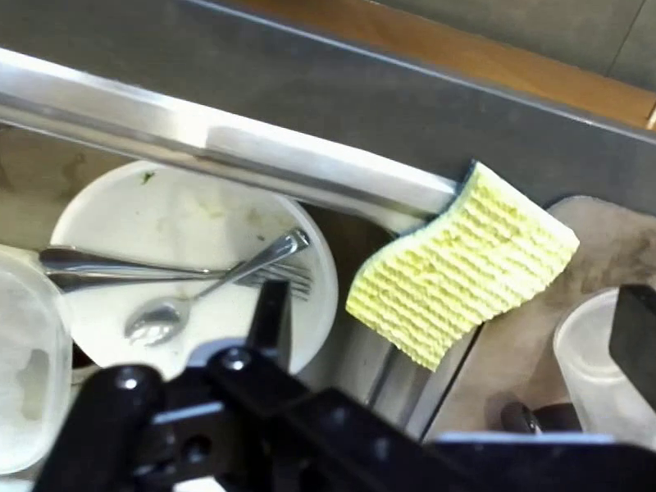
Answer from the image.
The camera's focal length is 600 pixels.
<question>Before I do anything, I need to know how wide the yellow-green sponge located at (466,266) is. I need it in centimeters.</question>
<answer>approx. 6.5 centimeters</answer>
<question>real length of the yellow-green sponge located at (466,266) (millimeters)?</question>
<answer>approx. 113 millimeters</answer>
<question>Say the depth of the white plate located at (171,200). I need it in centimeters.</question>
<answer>approx. 43.9 centimeters</answer>
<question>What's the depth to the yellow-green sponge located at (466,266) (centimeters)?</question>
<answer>approx. 31.3 centimeters</answer>
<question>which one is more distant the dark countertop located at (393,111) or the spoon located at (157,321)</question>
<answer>the spoon</answer>
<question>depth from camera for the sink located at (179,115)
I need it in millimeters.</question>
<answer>approx. 289 millimeters</answer>
